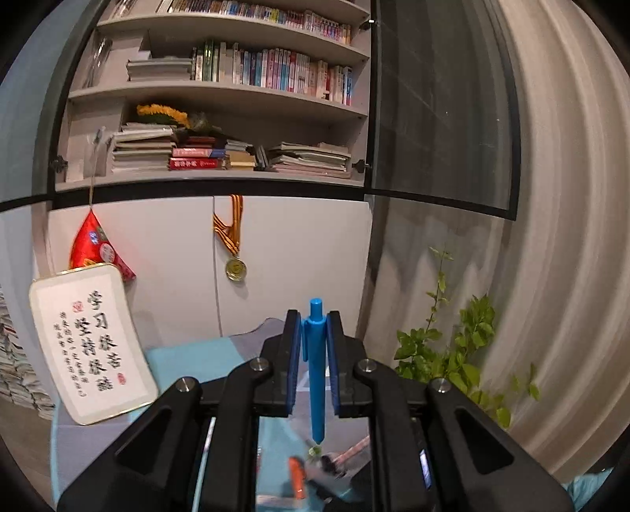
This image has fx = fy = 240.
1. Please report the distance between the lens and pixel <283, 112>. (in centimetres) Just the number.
76.9
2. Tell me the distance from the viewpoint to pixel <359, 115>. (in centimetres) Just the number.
76.4
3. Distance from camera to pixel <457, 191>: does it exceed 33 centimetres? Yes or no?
Yes
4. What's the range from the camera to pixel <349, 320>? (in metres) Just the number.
0.936
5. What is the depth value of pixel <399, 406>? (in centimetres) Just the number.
5.7
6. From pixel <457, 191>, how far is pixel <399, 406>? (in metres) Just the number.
0.654
